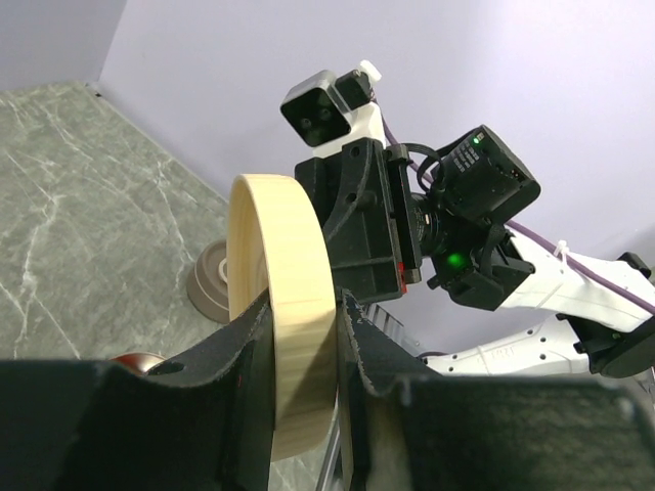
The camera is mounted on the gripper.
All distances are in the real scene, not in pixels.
[request] how far apart pixel (x=391, y=261) and pixel (x=491, y=194)
[reply] approx. 11.3 cm
[request] Could you work out the distance between pixel (x=629, y=264) and pixel (x=416, y=14)?
[reply] approx. 45.5 cm
[request] What depth does the camera see pixel (x=391, y=261) at?
[reply] approx. 24.1 cm
[request] How far do you reckon pixel (x=609, y=16) is from pixel (x=637, y=327)?
[reply] approx. 42.8 cm
[request] What distance is pixel (x=629, y=264) from the camera at?
[reply] approx. 44.2 cm
